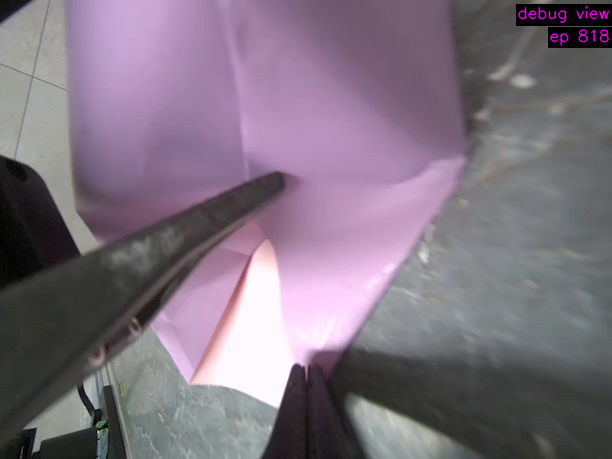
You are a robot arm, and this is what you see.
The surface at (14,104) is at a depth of 46.9 centimetres.
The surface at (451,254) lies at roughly 6.9 centimetres from the camera.
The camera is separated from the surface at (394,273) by 8.0 centimetres.
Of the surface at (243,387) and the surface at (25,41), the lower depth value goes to the surface at (243,387).
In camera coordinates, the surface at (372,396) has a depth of 8.0 centimetres.
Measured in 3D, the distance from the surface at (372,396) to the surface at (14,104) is 71.9 centimetres.
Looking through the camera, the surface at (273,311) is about 12.0 centimetres away.
